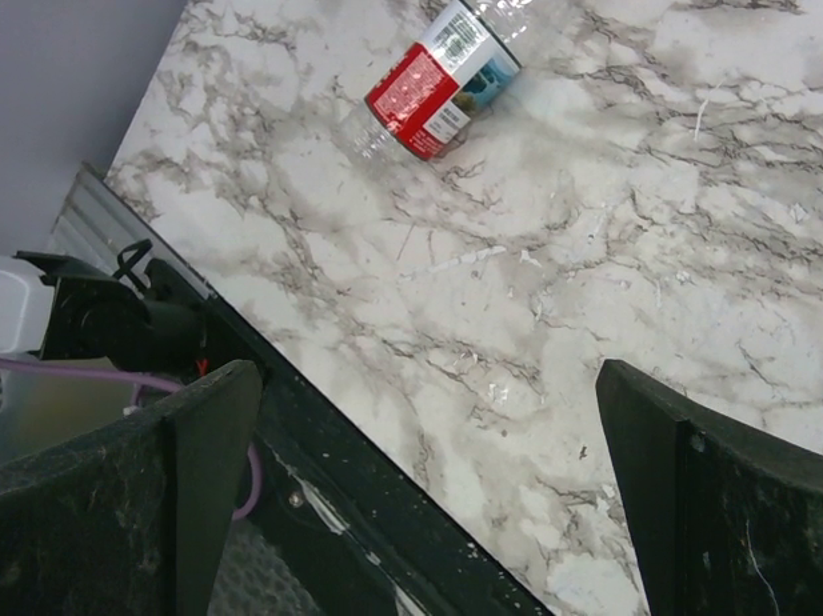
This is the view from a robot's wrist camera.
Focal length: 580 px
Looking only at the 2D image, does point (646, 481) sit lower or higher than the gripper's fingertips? lower
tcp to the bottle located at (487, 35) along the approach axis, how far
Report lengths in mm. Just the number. 273
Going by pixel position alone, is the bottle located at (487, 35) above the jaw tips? yes
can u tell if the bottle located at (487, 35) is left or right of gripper right
